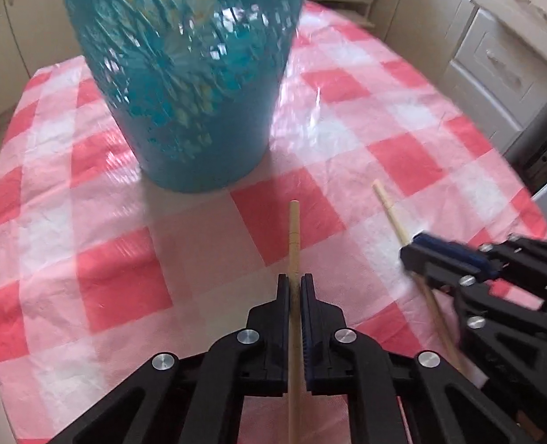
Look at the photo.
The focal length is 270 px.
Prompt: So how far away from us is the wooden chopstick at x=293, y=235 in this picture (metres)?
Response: approximately 0.159 m

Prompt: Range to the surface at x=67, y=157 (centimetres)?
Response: approximately 17.9 cm

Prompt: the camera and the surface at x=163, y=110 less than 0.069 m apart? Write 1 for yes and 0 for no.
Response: 0

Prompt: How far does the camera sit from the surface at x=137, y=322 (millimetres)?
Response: approximately 131 mm

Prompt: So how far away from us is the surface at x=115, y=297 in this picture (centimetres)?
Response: approximately 13.6 cm

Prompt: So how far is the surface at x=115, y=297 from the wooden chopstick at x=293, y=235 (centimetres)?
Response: approximately 11.2 cm

